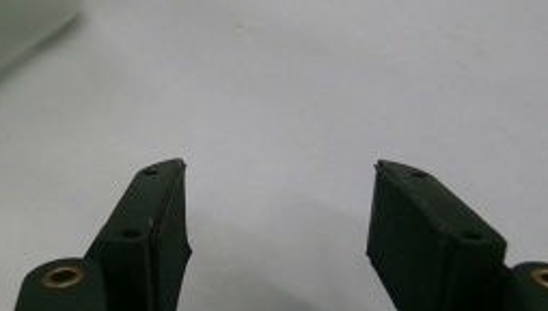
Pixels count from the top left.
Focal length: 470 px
true distance pixel x=190, y=305 to pixel x=533, y=145 (cm): 13.6
viewer distance to pixel x=527, y=70 (cm): 20.8
pixel x=300, y=117 depth (cm): 16.7
viewer distance to pixel x=490, y=212 (cm): 15.1
camera depth of pixel x=501, y=188 (cm): 15.9
pixel x=59, y=277 z distance from camera (cm): 6.4
